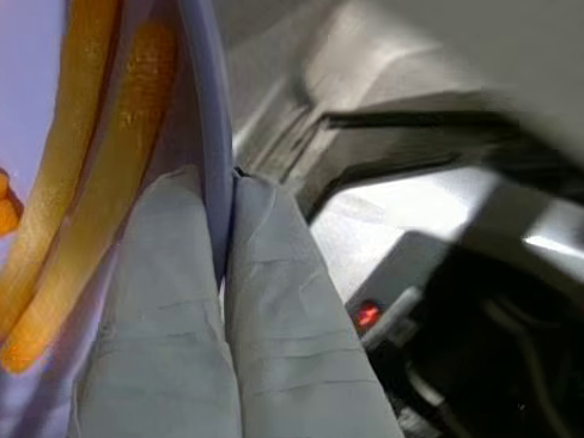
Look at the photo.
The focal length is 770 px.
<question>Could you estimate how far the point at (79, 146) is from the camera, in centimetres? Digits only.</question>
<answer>14.2</answer>
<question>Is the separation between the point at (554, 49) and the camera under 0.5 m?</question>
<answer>Yep.</answer>
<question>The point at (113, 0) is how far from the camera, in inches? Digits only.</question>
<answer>5.1</answer>
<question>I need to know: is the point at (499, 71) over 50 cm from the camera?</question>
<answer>Nope.</answer>
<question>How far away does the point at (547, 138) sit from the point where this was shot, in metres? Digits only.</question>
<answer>0.218</answer>
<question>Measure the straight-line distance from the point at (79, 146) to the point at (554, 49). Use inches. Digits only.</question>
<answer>4.9</answer>
